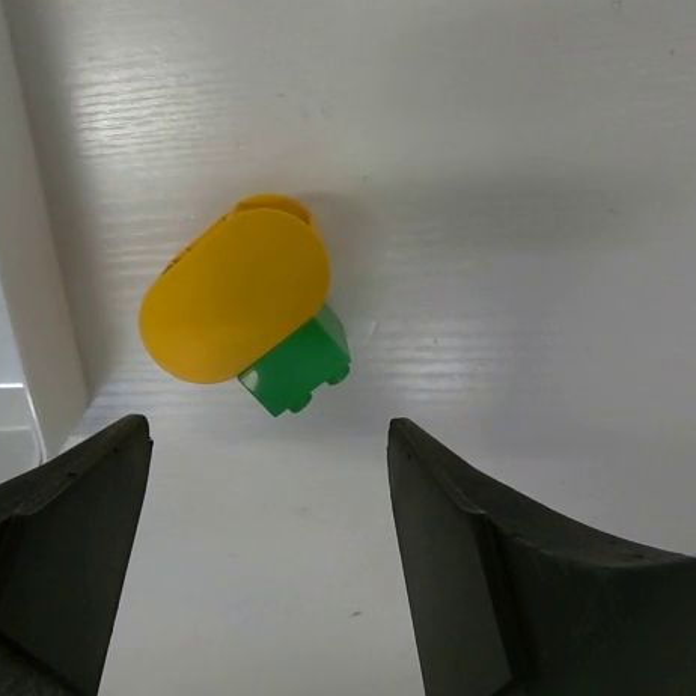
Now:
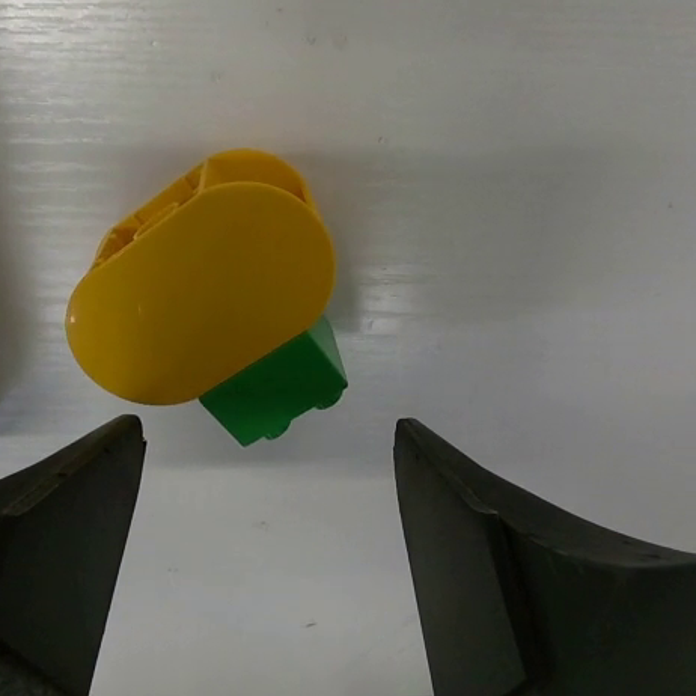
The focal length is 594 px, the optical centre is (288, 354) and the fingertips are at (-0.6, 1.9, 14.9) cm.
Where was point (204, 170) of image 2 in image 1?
[234, 209]
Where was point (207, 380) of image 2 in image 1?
[241, 361]
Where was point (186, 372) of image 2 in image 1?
[223, 356]
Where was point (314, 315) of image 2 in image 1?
[317, 304]
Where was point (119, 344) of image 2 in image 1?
[175, 335]
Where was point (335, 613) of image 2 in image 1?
[379, 602]
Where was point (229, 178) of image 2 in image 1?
[248, 208]
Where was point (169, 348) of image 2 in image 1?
[210, 337]
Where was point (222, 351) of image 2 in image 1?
[250, 337]
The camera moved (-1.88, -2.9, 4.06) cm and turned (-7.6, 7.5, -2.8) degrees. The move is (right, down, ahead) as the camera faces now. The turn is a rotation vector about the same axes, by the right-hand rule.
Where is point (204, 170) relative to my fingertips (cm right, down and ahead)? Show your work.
In image 1: (234, 209)
Lens distortion: small
Without the rotation = (234, 209) rotated by (7.6, -7.5, 2.8) degrees = (160, 113)
Parallax in y = 113 - 170 = -57 px
Pixels from centre = 113 - 354 = -241 px
Depth = (focal length × move down - pixels from centre × move ahead) / parallax = (594 × (-2.9) - (-241) × 4.06) / (-57) = (-1722.6 - (-978.46)) / (-57) = -744.14 / (-57) = 13.1 cm
Right of the camera = (x - centre x) × depth / focal length = (204 - 288) × 13.1 / 594 = -1.9 cm
Down from the camera = (y - centre y) × depth / focal length = (170 - 354) × 13.1 / 594 = -4.1 cm
Offset = (right, down, depth) - fingertips = (-1.9, -4.1, 13.1) - (-0.6, 1.9, 14.9) = (-1.3, -6.0, -1.8) cm
Would closing now pinch that exact spot? no
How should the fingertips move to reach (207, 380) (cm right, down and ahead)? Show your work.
In image 1: (241, 361)
Lens distortion: small
Without the rotation = (241, 361) rotated by (7.6, -7.5, 2.8) degrees = (162, 277)
Parallax in y = 277 - 380 = -103 px
Pixels from centre = 277 - 354 = -77 px
Depth = (focal length × move down - pixels from centre × move ahead) / parallax = (594 × (-2.9) - (-77) × 4.06) / (-103) = (-1722.6 - (-312.62)) / (-103) = -1409.98 / (-103) = 13.7 cm
Right of the camera = (x - centre x) × depth / focal length = (207 - 288) × 13.7 / 594 = -1.9 cm
Down from the camera = (y - centre y) × depth / focal length = (380 - 354) × 13.7 / 594 = 0.6 cm
Offset = (right, down, depth) - fingertips = (-1.9, 0.6, 13.7) - (-0.6, 1.9, 14.9) = (-1.3, -1.3, -1.2) cm
Would closing now pinch that exact spot? maybe
